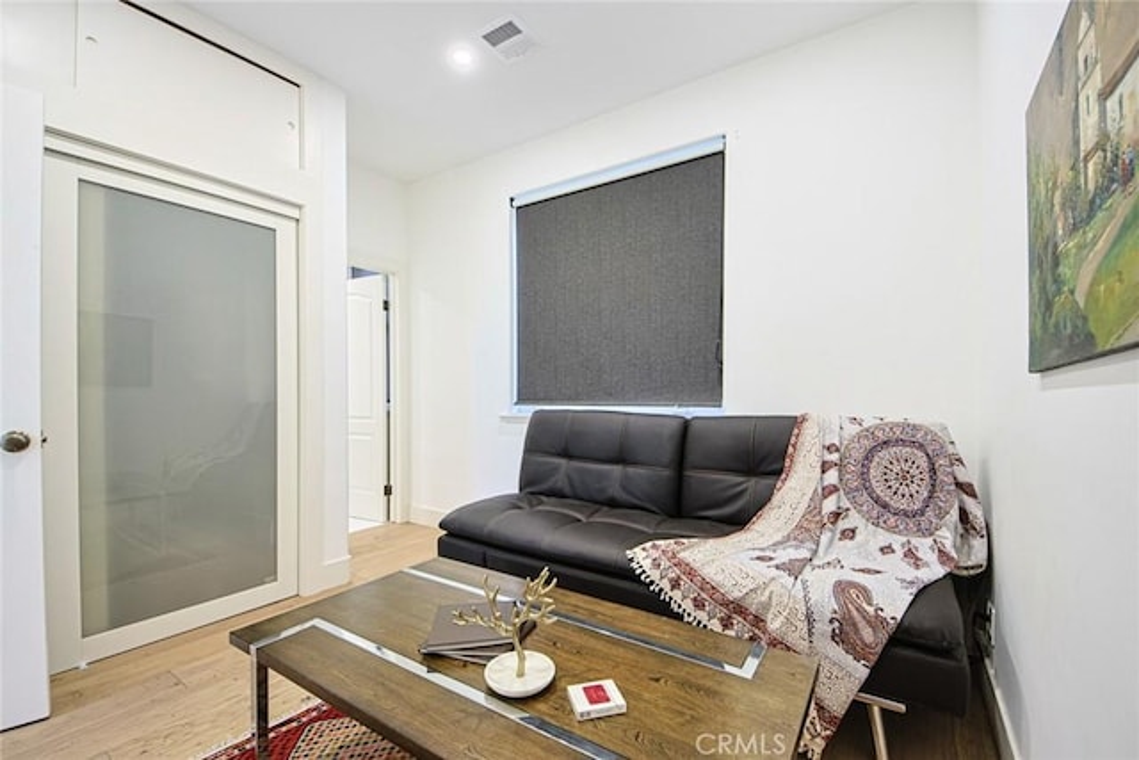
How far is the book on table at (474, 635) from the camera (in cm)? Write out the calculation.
Opposite edges: (426, 636), (534, 629)
Real size ~ 26.3 cm
Size in the image = sqrt((534 - 426)**2 + (636 - 629)**2) = 108 px
Focal length ~ 510 px
Distance from the camera = focal length * real size / size in the image = 510 * 26.3 / 108 = 124.2 cm
